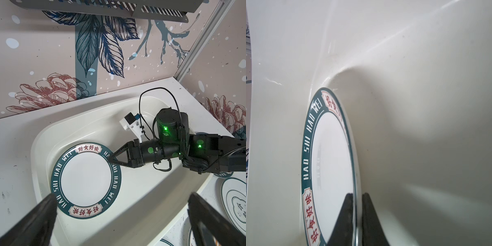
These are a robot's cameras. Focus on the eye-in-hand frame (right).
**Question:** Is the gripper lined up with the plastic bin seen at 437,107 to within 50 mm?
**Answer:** No.

